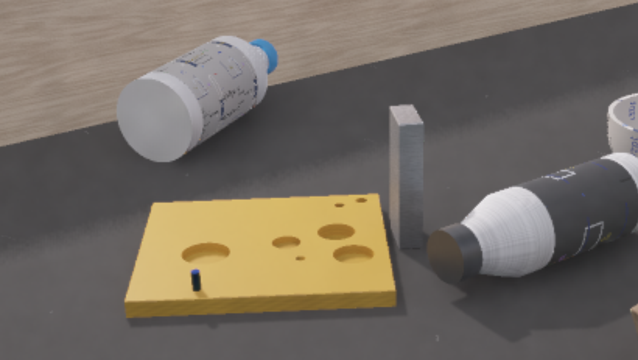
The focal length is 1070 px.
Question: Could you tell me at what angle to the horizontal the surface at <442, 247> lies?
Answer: 90°.

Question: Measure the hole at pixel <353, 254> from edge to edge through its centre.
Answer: 24 mm.

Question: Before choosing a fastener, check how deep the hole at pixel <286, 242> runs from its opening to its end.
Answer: 4 mm.

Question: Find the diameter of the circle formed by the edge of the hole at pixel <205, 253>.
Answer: 28 mm.

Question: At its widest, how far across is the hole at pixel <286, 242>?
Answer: 17 mm.

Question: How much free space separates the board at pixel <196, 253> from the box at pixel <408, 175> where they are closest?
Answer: 5 mm.

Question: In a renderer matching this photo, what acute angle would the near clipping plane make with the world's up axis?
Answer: 22°.

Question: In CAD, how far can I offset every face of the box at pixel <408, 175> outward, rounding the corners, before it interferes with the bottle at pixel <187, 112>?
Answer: 170 mm.

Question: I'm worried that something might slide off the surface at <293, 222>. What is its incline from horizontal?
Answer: 0°.

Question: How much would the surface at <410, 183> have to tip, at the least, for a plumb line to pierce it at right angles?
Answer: 90°.

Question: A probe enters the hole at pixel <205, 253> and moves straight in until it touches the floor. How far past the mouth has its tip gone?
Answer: 6 mm.

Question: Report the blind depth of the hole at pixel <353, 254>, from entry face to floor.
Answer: 6 mm.

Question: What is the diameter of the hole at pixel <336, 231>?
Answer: 23 mm.

